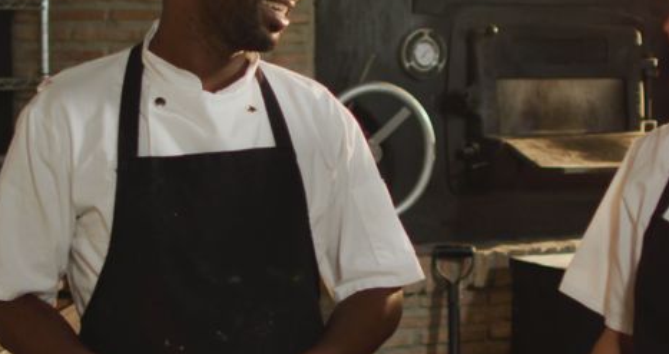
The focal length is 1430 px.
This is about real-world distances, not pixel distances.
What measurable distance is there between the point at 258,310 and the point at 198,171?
0.24m

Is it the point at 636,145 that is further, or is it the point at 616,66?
the point at 616,66

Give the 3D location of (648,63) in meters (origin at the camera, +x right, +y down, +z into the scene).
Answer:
(1.22, -0.44, 5.53)

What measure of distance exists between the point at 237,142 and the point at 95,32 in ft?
10.4

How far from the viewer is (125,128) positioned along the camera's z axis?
225 cm

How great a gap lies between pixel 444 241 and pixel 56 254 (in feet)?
10.7

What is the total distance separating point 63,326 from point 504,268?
10.7 ft

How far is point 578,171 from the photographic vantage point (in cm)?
503

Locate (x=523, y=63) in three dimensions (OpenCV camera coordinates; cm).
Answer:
(72, -43, 538)

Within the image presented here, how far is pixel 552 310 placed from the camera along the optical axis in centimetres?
496

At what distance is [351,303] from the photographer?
231 centimetres

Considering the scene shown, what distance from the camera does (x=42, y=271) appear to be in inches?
86.4

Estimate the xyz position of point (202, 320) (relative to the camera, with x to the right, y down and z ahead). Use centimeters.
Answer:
(-21, 23, 225)

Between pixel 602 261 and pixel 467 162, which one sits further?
pixel 467 162

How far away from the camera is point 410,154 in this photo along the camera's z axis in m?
5.26

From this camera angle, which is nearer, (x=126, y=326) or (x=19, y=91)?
(x=126, y=326)

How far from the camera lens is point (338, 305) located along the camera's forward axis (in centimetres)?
232

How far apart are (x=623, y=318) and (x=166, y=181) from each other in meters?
0.74

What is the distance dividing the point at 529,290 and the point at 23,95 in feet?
6.84

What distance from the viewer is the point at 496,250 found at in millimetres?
5272

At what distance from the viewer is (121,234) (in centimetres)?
222
